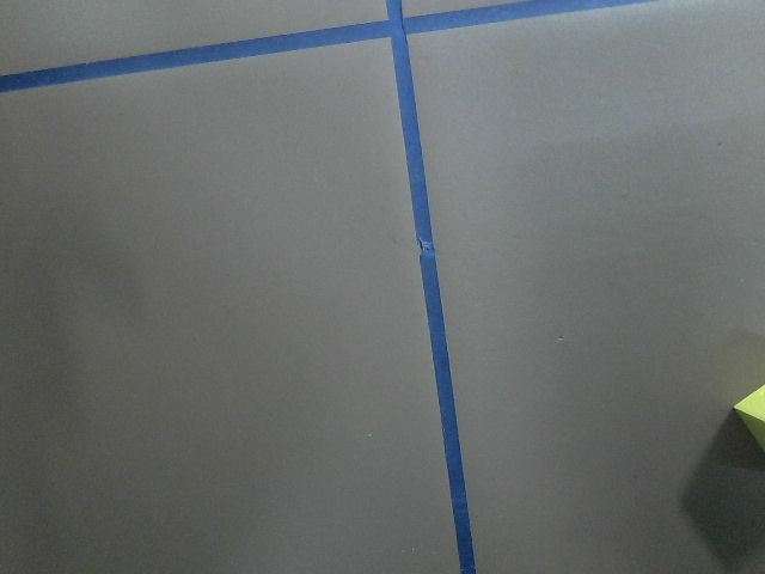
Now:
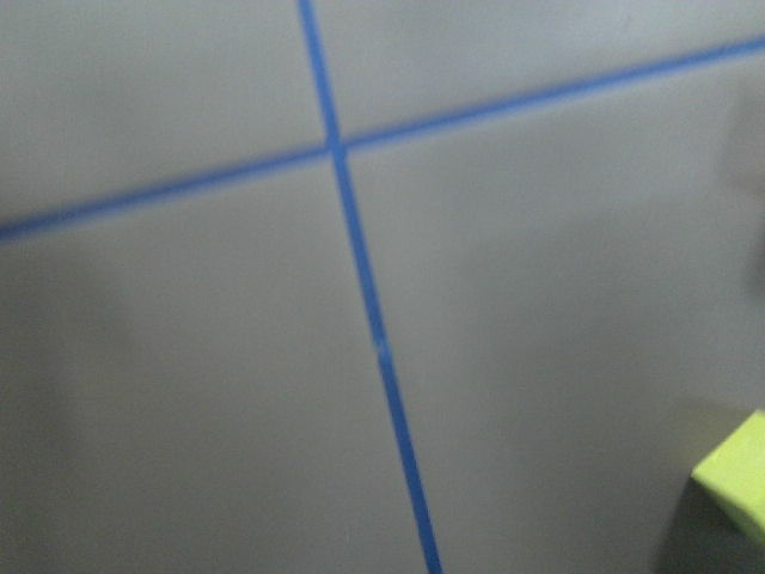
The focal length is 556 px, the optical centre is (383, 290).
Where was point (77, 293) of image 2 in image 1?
[99, 156]
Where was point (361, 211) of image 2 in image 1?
[418, 95]
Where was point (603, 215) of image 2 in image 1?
[676, 126]
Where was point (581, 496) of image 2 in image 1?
[618, 422]
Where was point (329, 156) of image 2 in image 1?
[388, 29]
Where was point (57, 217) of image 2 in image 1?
[83, 69]
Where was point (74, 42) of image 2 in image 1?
out of view
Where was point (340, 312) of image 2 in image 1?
[384, 204]
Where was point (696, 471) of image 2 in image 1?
[739, 405]
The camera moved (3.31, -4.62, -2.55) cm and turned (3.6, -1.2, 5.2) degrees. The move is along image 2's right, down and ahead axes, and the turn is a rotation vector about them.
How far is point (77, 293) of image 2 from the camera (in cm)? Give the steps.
Match in image 1: (99, 156)
Lens distortion: small
Corrected for the turn = (99, 156) rotated by (-3.6, 1.2, -5.2) degrees = (108, 219)
Disparity in y = 219 - 293 = -74 px
Pixels from centre = 219 - 290 = -71 px
Depth = (focal length × move down - pixels from centre × move ahead) / disparity = (556 × (-4.62) - (-71) × (-2.55)) / (-74) = (-2568.72 - 181.05) / (-74) = -2749.77 / (-74) = 37.2 cm
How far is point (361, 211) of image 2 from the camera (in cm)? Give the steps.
Match in image 1: (418, 95)
Lens distortion: small
Corrected for the turn = (418, 95) rotated by (-3.6, 1.2, -5.2) degrees = (413, 130)
Disparity in y = 130 - 211 = -81 px
Pixels from centre = 130 - 290 = -160 px
Depth = (focal length × move down - pixels from centre × move ahead) / disparity = (556 × (-4.62) - (-160) × (-2.55)) / (-81) = (-2568.72 - 408) / (-81) = -2976.72 / (-81) = 36.7 cm
